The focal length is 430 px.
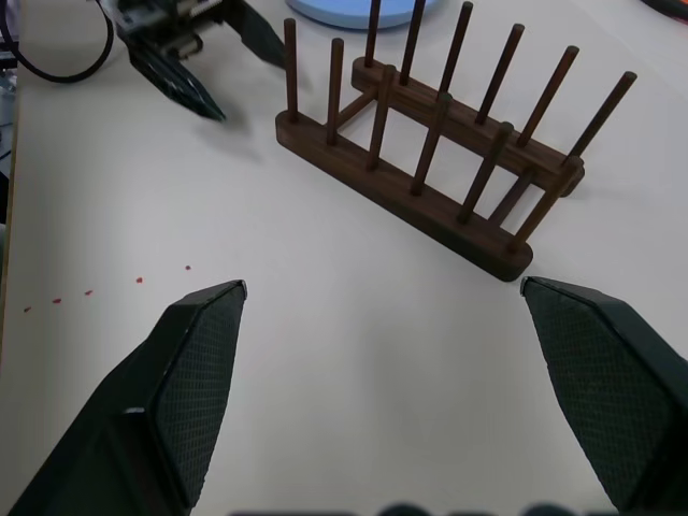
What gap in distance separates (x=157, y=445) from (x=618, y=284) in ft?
0.987

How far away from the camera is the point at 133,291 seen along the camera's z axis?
0.823 feet

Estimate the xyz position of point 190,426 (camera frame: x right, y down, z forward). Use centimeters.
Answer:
(-2.5, 2.8, 7.0)

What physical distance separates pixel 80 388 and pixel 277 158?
19.5 cm

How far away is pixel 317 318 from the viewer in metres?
0.249

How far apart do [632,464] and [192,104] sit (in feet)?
0.998

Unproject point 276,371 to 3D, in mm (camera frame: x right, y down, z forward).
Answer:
(-34, 62, 230)

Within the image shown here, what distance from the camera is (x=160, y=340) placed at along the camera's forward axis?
0.231 feet

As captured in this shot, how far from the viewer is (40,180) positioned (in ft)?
0.968

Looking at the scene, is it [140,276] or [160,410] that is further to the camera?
[140,276]

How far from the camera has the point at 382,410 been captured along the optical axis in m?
0.223

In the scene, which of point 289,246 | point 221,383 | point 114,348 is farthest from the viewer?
point 289,246

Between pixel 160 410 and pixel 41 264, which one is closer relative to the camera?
pixel 160 410

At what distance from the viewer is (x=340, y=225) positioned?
0.290m

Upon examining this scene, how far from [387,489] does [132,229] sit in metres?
0.217

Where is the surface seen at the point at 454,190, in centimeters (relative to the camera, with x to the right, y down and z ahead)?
(8.6, -5.0, 31.5)

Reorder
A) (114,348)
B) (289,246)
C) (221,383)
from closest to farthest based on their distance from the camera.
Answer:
(221,383)
(114,348)
(289,246)

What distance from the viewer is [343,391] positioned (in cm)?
22.7

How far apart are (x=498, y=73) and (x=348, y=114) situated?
0.113 metres

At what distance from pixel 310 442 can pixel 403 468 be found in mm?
48

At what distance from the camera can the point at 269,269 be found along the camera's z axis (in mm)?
265

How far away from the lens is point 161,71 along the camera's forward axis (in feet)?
0.958

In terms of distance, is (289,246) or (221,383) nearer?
(221,383)
